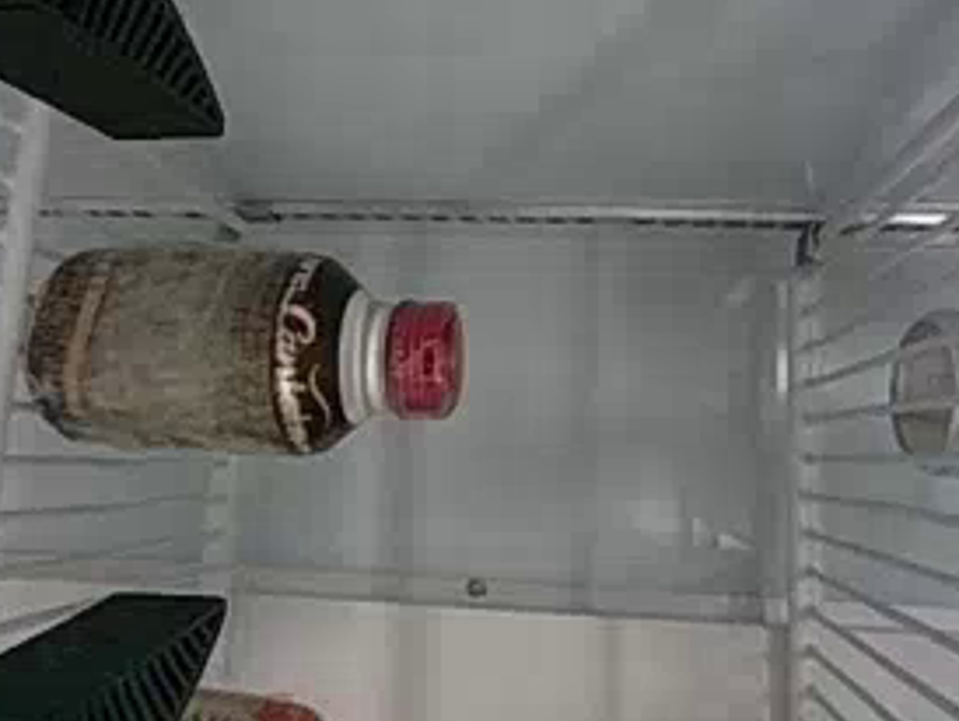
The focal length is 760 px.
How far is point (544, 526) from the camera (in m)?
0.381
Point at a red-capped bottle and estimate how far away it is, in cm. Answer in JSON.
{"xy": [204, 348], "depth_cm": 22.3}
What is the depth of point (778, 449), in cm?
37.6
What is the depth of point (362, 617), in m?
0.366
